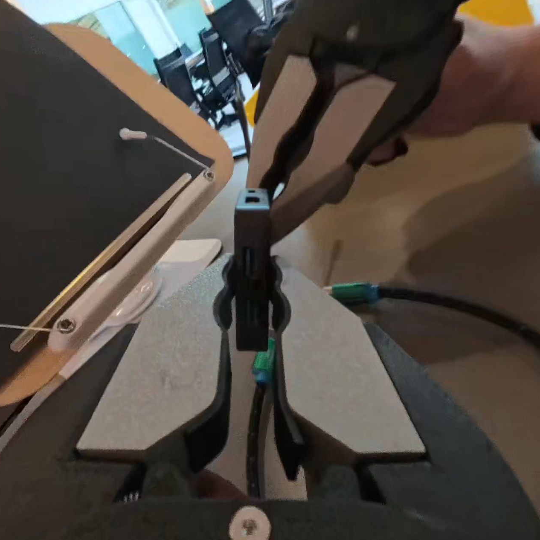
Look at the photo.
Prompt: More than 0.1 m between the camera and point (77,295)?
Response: yes

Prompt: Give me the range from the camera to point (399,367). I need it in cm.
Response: 8.2 cm

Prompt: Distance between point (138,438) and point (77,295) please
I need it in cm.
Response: 23.2 cm

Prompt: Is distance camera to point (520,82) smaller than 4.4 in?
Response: no

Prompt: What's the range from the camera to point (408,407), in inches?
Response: 2.8 in

